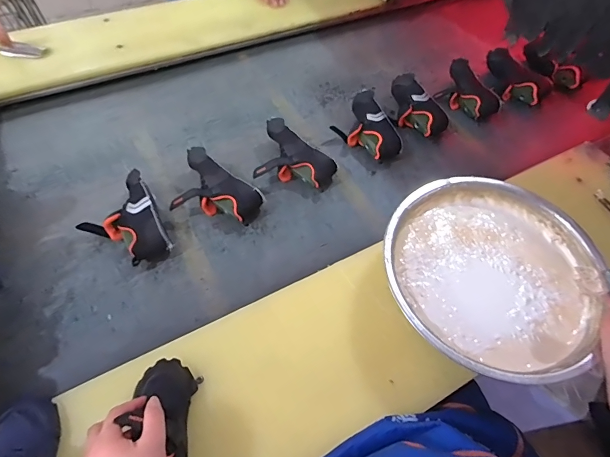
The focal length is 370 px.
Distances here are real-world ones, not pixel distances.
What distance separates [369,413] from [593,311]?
364 millimetres

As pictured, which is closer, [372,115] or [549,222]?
[549,222]

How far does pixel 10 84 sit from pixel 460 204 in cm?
110.4

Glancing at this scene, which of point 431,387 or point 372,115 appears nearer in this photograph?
point 431,387

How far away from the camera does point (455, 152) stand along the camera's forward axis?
91.0cm

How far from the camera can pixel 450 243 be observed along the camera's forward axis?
1.982 feet

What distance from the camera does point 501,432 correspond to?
0.515 meters

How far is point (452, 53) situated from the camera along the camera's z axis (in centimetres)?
114.8

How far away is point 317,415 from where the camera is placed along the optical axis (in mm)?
510

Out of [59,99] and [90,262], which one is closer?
[90,262]

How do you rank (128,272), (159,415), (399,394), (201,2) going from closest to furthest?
(159,415)
(399,394)
(128,272)
(201,2)

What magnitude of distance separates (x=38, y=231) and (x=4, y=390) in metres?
0.293

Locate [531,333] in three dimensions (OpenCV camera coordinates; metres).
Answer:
(0.331, 0.153, 0.516)

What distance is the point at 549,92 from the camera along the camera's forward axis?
976 mm

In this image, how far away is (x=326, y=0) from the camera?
1.284 meters

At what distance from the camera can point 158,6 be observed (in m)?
1.145

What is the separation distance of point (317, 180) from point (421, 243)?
277 mm

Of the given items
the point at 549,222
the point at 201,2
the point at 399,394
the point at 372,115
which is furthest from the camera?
the point at 201,2

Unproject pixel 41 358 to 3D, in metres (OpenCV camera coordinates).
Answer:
(-0.413, 0.206, 0.608)

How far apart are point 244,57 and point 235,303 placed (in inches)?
30.70

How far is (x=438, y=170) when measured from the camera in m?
0.870

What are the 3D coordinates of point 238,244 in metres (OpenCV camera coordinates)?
(-0.128, 0.031, 0.731)

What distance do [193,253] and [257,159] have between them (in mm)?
271
